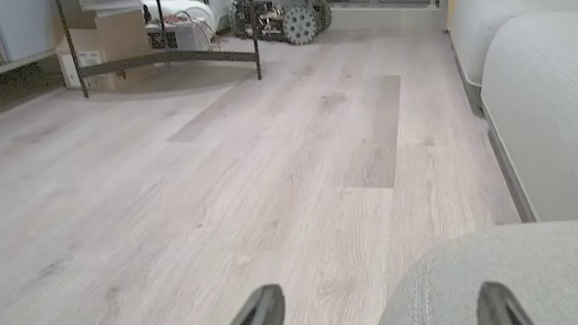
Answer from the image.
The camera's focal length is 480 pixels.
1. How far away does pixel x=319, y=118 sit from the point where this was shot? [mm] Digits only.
1764
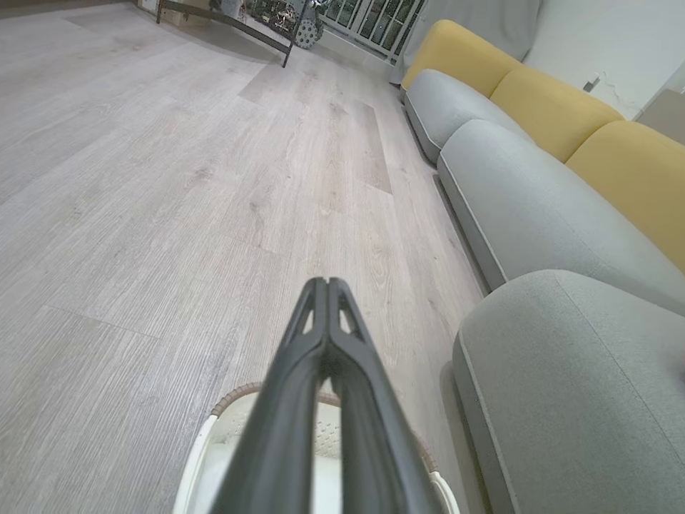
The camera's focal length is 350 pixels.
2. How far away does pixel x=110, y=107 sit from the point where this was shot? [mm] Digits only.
998
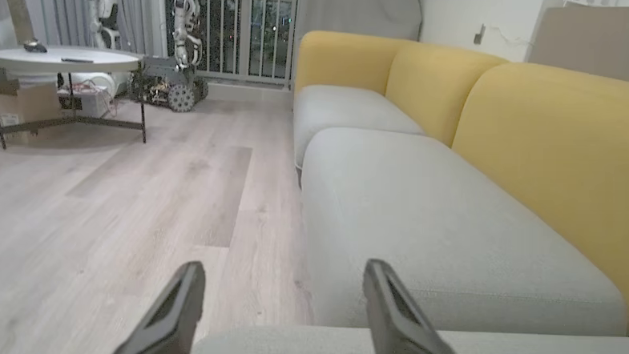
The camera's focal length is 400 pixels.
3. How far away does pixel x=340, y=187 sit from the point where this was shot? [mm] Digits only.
1114
